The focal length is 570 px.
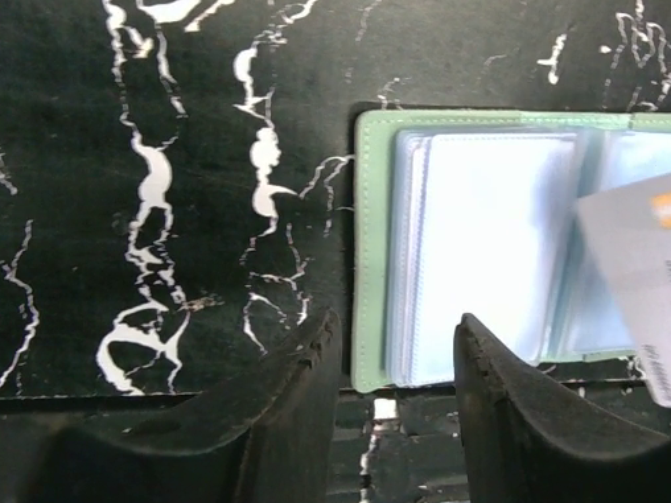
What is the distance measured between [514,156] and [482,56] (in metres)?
0.035

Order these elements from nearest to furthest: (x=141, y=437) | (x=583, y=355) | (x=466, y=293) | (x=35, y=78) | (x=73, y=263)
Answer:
(x=141, y=437), (x=35, y=78), (x=73, y=263), (x=466, y=293), (x=583, y=355)

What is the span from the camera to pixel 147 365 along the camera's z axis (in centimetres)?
20.5

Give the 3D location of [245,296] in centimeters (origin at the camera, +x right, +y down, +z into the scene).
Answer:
(-3.0, 1.5, 20.1)

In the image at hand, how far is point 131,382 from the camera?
207 mm

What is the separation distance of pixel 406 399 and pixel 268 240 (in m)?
0.091

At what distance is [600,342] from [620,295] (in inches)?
2.34

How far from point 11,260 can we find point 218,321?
0.211 ft

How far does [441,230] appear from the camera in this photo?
0.653 feet

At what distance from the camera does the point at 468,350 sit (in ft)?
0.375

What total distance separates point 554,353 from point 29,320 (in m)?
0.191

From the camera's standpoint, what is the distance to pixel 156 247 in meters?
0.190

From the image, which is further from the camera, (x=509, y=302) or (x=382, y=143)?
(x=509, y=302)

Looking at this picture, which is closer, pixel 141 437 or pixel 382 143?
pixel 141 437

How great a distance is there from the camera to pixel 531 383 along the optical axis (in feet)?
0.303

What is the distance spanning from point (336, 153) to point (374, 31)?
0.130 feet

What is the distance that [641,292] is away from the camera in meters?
0.173

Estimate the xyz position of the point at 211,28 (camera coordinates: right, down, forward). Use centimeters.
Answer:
(-3.4, -6.3, 16.7)

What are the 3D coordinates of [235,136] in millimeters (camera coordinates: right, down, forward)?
(-30, -35, 180)

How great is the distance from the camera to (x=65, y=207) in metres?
0.180

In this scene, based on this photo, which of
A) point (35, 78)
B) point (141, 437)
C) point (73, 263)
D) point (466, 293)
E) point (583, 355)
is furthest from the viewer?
point (583, 355)

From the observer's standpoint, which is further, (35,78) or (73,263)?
(73,263)

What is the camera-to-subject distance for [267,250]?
19.6cm
